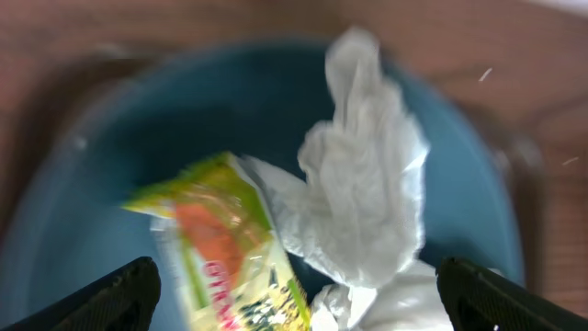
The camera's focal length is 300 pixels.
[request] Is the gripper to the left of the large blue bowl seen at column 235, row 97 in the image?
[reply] No
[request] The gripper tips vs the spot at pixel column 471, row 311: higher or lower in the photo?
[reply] Higher
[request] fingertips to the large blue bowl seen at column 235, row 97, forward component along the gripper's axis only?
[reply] 3.7 in
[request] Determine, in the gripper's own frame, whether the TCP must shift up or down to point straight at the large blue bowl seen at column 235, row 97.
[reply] Up
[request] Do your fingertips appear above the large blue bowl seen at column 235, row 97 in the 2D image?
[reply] No
